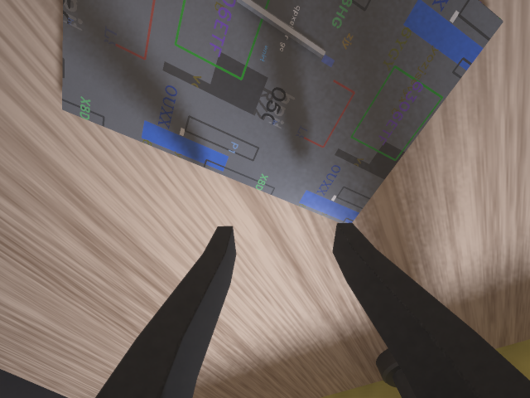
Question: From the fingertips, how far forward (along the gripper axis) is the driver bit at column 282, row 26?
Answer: Approx. 4.1 centimetres

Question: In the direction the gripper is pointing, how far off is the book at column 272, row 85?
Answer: Approx. 4.5 centimetres

